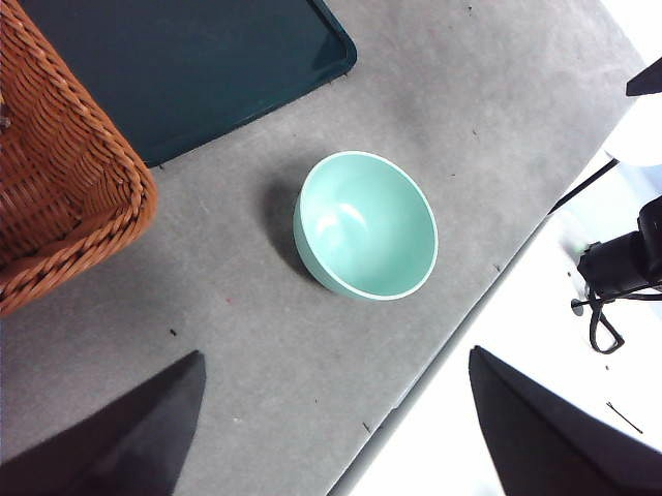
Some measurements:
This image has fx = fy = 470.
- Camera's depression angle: 56 deg
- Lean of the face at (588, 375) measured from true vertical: 90 deg
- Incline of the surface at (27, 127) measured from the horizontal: 66 deg
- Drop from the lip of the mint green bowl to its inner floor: 0.055 m
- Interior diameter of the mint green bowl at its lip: 0.115 m
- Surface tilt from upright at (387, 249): 44 deg
